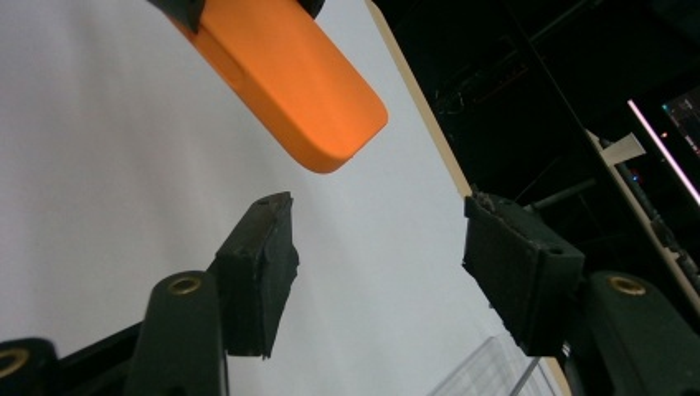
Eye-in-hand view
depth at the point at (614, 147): 44.3 in
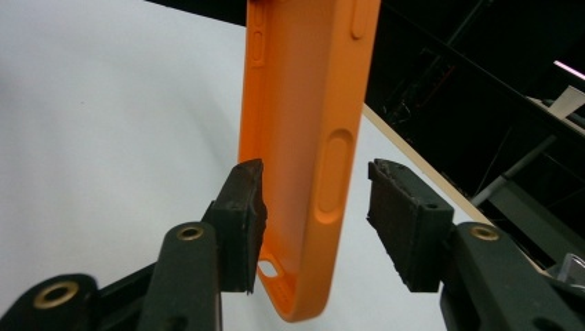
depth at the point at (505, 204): 57.5 in
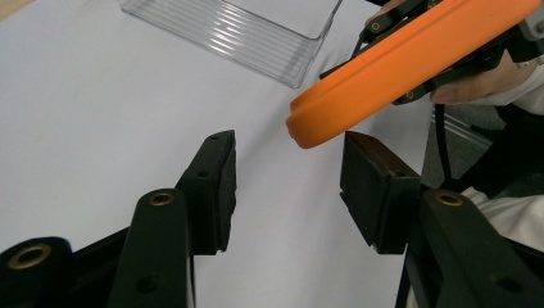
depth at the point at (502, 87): 8.0 in
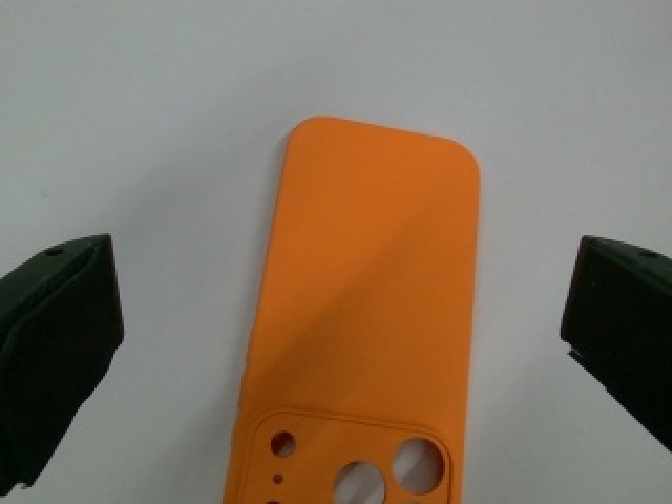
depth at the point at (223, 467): 5.9 in
